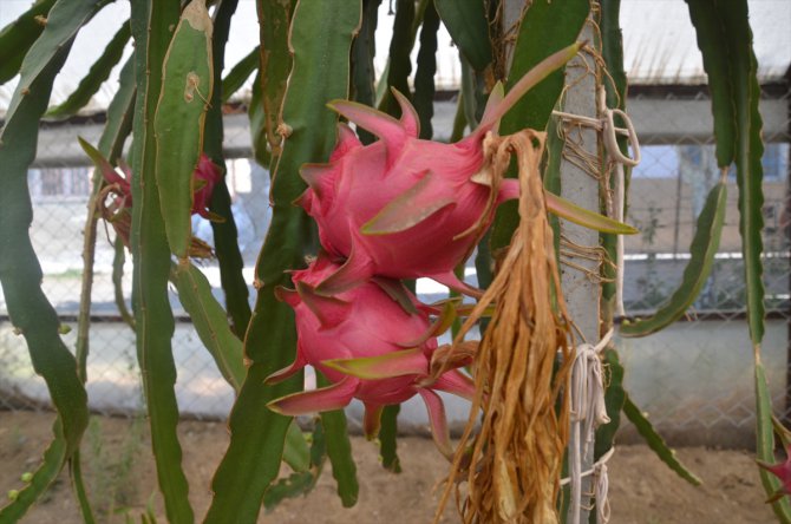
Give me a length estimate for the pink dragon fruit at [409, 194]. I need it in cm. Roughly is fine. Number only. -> 20
